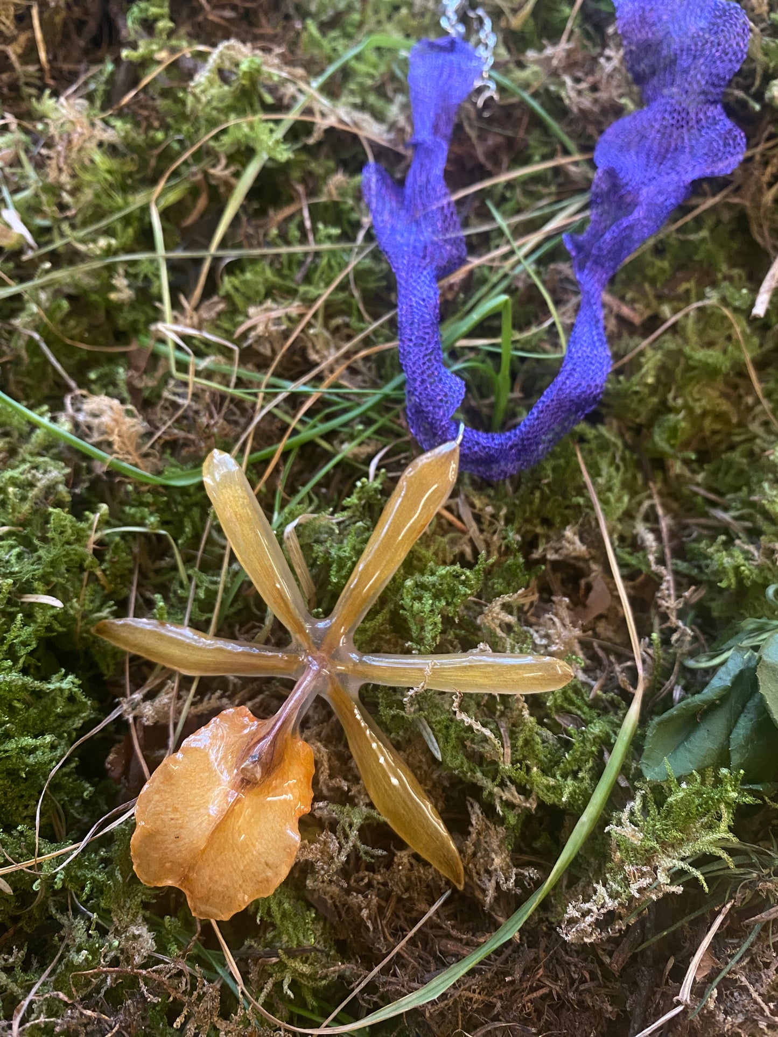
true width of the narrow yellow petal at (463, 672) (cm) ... 0.5
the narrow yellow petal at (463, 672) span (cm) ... 3.2
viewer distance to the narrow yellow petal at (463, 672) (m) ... 0.116
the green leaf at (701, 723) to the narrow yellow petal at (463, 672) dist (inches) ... 1.5
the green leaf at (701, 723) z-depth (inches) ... 4.8
